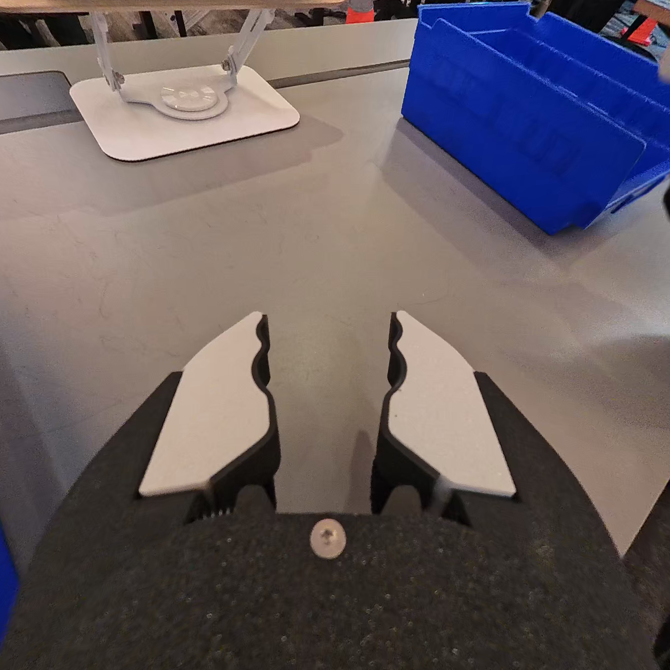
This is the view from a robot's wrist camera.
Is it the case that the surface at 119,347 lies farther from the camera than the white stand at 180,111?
No.

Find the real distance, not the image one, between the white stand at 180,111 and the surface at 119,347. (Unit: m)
0.293

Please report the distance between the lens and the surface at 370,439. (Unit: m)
0.194

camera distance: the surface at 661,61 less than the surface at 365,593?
No.

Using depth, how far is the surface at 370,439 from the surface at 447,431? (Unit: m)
0.130

